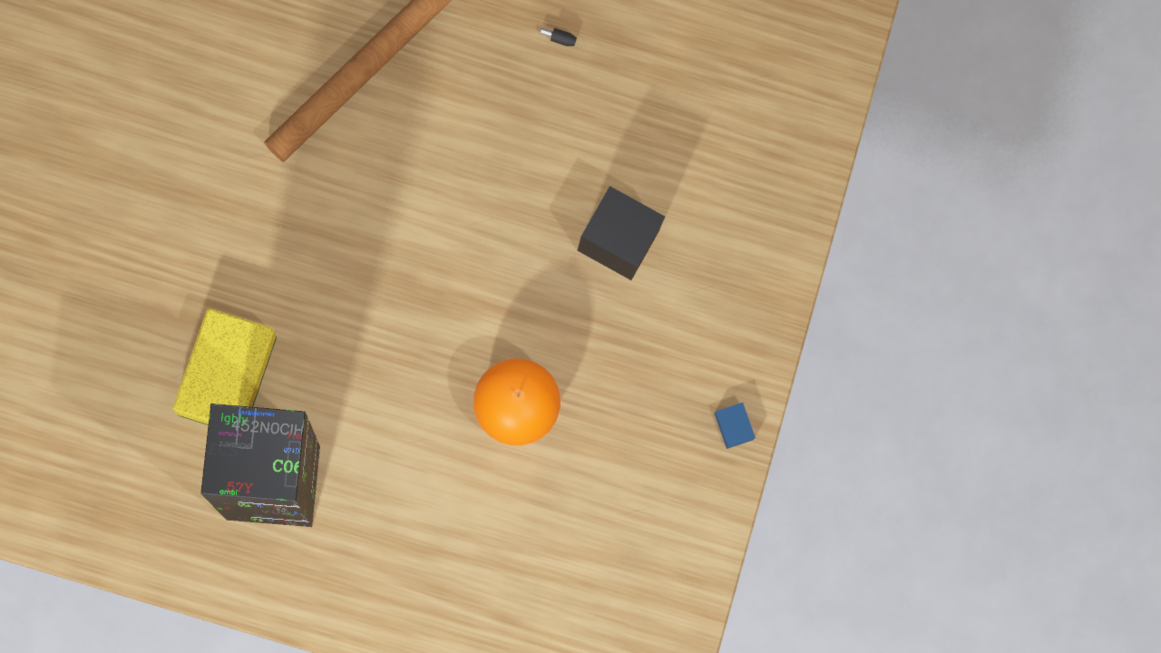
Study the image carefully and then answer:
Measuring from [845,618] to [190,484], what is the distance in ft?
3.240

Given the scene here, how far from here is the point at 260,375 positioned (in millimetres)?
1813

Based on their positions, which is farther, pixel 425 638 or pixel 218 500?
pixel 425 638

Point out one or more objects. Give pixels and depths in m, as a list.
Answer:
- box (260, 464): 1.618 m

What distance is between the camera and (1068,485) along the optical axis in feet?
8.466

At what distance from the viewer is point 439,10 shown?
1.887 metres

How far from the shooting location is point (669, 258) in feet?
6.149

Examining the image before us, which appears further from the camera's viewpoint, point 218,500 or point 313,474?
point 313,474

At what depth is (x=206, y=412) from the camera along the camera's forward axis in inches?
70.51

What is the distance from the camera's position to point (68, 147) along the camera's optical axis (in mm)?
1860

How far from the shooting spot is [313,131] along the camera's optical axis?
1858 millimetres

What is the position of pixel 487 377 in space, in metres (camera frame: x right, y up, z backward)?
(-0.077, -0.043, -1.790)

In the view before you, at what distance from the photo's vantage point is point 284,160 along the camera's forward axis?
185.5 centimetres

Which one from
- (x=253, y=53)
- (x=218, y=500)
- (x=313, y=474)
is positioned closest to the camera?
(x=218, y=500)

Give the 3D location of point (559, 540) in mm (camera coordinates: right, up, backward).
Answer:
(-18, -181, -1822)

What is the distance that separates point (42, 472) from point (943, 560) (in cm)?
116.7

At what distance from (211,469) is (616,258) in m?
0.407

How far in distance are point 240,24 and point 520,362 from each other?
0.397 metres
